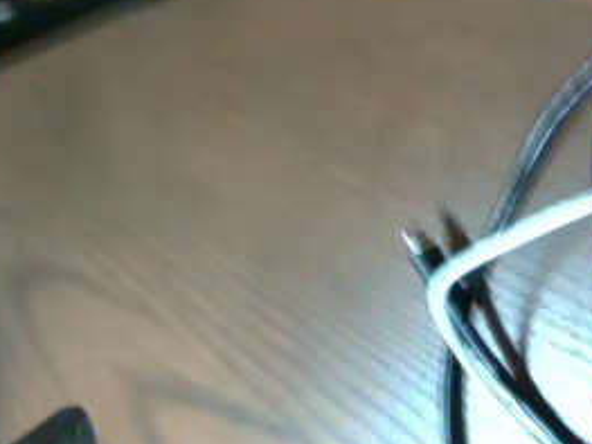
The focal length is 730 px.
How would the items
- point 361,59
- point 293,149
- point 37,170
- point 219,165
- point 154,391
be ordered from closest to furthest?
point 361,59 → point 293,149 → point 219,165 → point 154,391 → point 37,170

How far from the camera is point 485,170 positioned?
228 mm

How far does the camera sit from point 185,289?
0.322 metres

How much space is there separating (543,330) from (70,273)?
0.247m

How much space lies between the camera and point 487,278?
0.229 m

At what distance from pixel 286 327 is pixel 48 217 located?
6.64 inches

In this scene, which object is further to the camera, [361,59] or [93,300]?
[93,300]

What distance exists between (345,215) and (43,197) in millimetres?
197

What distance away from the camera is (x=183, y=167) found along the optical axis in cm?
31.8

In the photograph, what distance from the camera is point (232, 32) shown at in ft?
0.968

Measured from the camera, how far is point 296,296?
28.1cm

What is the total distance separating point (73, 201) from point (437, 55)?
0.213 m

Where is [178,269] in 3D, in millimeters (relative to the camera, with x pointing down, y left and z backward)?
(21, 51, -324)

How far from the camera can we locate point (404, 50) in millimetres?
244

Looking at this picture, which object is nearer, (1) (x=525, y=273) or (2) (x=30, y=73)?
(1) (x=525, y=273)

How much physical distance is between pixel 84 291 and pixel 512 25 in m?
0.247

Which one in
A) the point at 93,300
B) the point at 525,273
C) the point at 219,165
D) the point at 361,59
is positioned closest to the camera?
the point at 525,273

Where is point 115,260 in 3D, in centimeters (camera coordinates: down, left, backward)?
(1.8, 8.5, -35.3)

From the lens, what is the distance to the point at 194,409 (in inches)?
12.69

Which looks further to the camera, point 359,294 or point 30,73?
point 30,73

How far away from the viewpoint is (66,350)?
384 millimetres

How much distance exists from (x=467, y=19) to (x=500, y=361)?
0.109m

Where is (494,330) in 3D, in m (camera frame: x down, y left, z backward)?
(0.034, -0.063, -0.228)
